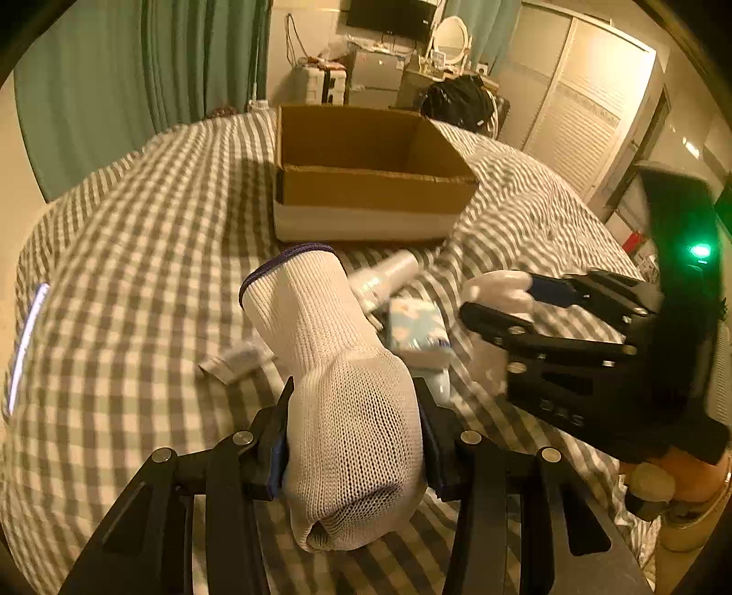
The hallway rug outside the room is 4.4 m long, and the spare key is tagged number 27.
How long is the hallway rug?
4.4 m
camera to the point at (492,185) distance pls
Report lengths in inches. Roughly is fine. Format: JSON
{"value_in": 16}
Next, the distance between the floral tissue pack at (417,329) and the point at (549,179). Report lengths in inches. Roughly is fine. Format: JSON
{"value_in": 21}
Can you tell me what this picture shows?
A black gripper holds a rolled white knitted item with a dark edge above a checked bedspread, with an open box and a few small items on the bed and another gripper at the right.
Depth of the white knit glove at (339,374) from the viewer? Report lengths in inches. Roughly is fine. Format: JSON
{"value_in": 4}
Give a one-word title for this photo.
Gripping
